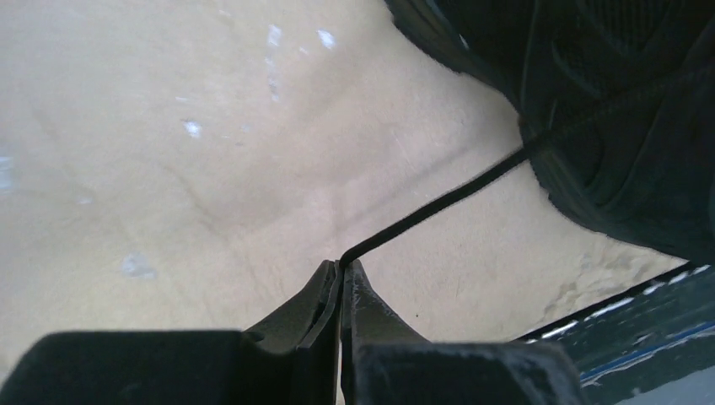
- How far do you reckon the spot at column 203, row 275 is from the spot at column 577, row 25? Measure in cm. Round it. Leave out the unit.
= 20
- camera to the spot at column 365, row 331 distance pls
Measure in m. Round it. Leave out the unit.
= 0.08
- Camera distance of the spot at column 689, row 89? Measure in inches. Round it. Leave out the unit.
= 4
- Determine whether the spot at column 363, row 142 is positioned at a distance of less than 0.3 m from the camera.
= Yes
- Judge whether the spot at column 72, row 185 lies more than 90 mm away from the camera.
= Yes
